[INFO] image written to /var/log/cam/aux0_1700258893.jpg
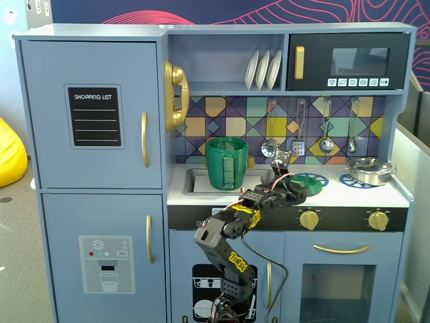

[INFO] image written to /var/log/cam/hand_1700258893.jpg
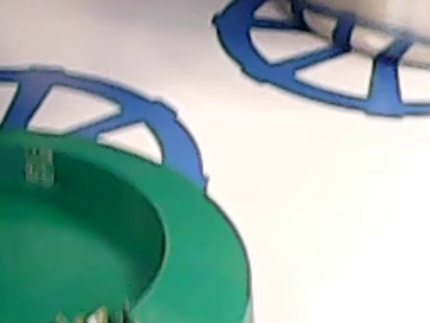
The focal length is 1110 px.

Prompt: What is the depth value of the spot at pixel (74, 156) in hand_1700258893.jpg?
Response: ~9 inches

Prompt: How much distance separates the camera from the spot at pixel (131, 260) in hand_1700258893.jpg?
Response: ~9 inches

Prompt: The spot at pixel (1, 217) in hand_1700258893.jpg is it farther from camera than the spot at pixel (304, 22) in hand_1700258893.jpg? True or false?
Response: false

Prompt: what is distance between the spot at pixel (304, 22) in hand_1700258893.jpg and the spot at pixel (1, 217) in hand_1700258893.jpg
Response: ~5 inches

